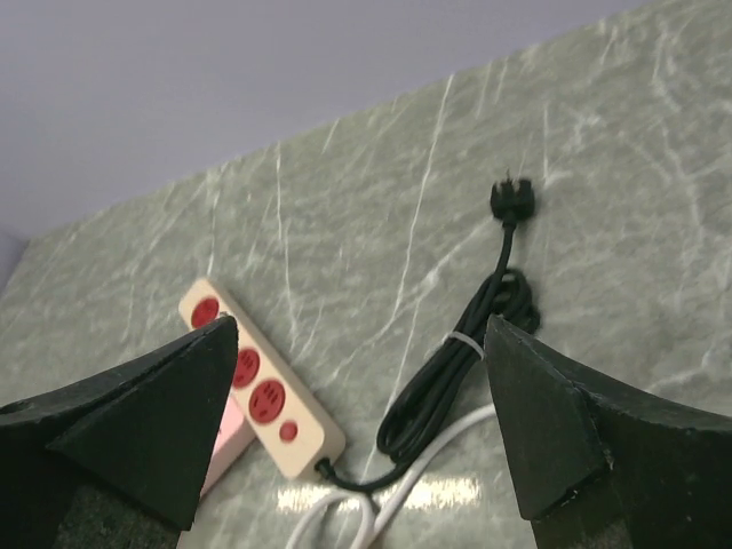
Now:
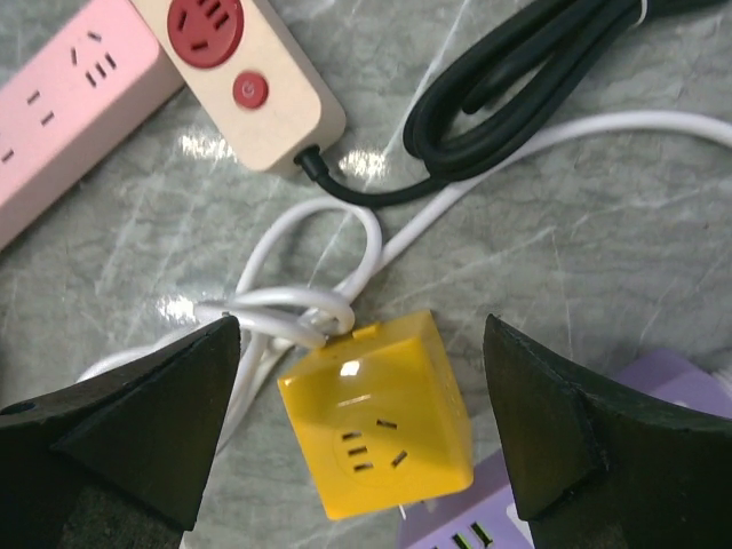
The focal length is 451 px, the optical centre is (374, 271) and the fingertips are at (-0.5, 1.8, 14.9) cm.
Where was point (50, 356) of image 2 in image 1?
out of view
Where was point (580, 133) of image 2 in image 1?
[477, 419]
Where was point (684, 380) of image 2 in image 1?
out of view
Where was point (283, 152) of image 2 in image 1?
[306, 463]
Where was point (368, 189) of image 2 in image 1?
[363, 481]
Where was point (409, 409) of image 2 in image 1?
out of view
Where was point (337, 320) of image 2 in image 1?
out of view
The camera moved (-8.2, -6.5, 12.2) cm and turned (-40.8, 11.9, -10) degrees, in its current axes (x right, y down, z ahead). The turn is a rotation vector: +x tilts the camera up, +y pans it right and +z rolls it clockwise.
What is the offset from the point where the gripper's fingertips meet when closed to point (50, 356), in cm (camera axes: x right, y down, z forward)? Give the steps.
Same point in image 1: out of view, so can't triangulate
Depth ~ 26.0 cm
Right of the camera ~ -18.9 cm
Down from the camera ~ 4.9 cm
Offset = (right, down, depth) - fingertips = (-18.9, 4.9, 26.0) - (-0.5, 1.8, 14.9) = (-18.4, 3.1, 11.1) cm
If I closed now, would that point be between the fingertips? no
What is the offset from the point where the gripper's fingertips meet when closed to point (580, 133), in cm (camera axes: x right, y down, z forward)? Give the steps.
Same point in image 1: (477, 419)
Lens distortion: small
With the camera's turn undone = (477, 419) rotated by (40.8, -11.9, 10) degrees = (381, 91)
Parallax in x = 381 - 580 = -199 px
Pixels from centre = 381 - 374 = 7 px
Depth = (focal length * move right - pixels from centre * move ahead) / parallax = (451 * (-8.2) - 7 * 12.2) / (-199) = (-3698.2 - 85.4) / (-199) = -3783.6 / (-199) = 19.0 cm
Right of the camera = (x - centre x) * depth / focal length = (580 - 374) * 19.0 / 451 = 8.7 cm
Down from the camera = (y - centre y) * depth / focal length = (133 - 271) * 19.0 / 451 = -5.8 cm
Offset = (right, down, depth) - fingertips = (8.7, -5.8, 19.0) - (-0.5, 1.8, 14.9) = (9.2, -7.6, 4.1) cm
If I closed now, would that point be between the fingertips? no
